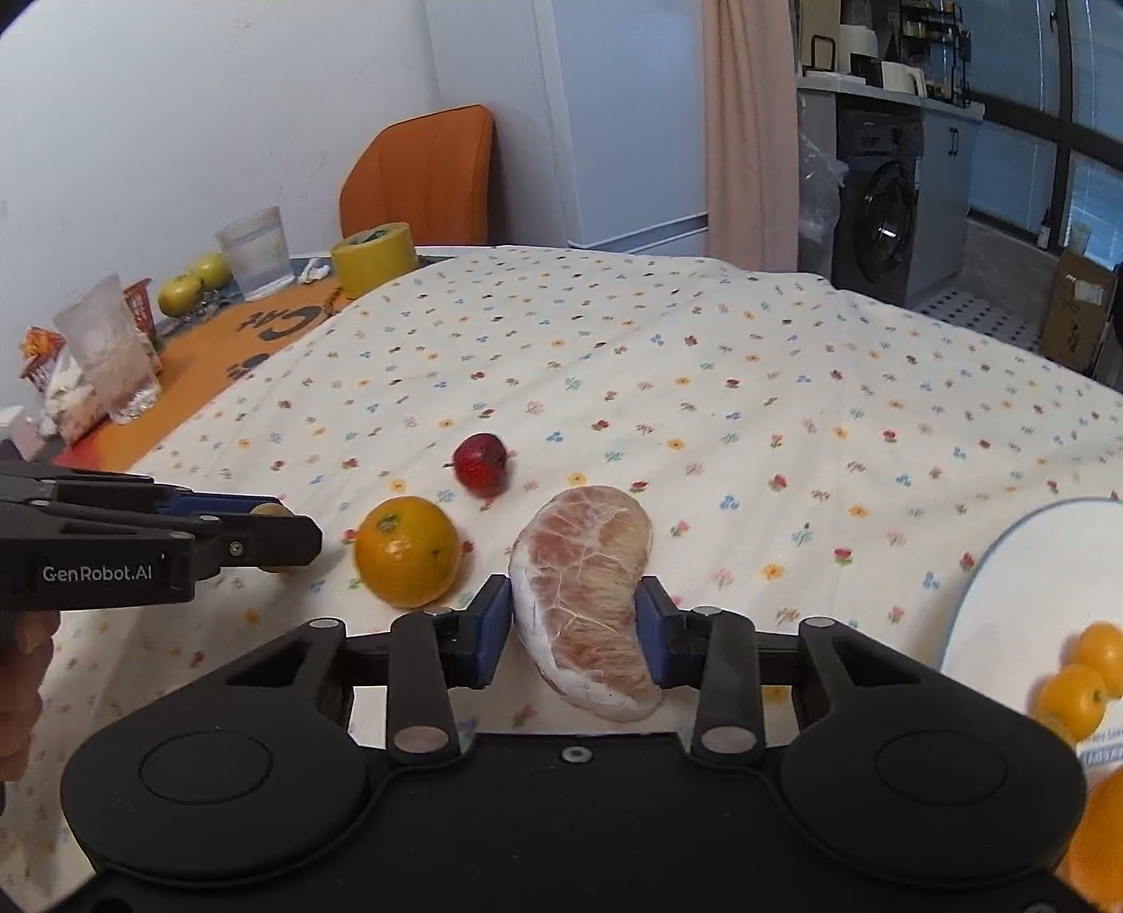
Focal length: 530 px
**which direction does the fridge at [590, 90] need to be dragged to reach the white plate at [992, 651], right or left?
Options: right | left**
right

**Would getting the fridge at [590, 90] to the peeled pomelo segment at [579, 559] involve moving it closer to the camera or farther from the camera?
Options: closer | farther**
closer

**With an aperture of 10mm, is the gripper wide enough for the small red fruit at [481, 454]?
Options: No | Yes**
No

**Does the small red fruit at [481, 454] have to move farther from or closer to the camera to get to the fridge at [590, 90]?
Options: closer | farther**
farther

